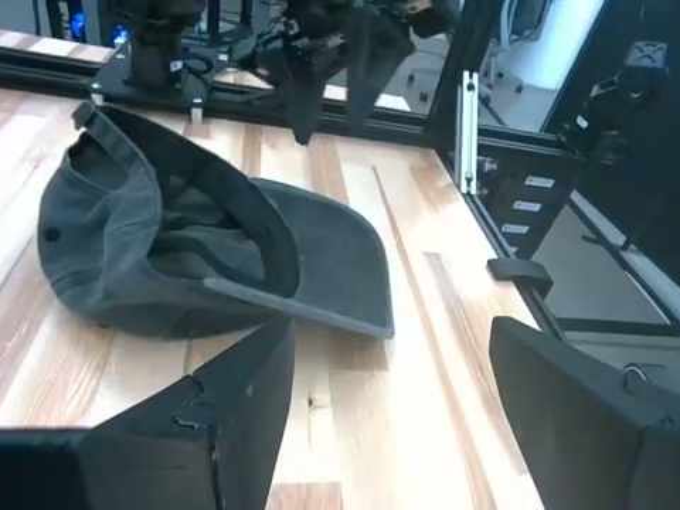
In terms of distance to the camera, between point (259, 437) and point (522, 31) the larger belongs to point (522, 31).
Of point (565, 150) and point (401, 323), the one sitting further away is point (565, 150).
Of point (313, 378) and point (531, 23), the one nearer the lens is point (313, 378).
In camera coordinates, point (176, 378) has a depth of 27.8 centimetres.
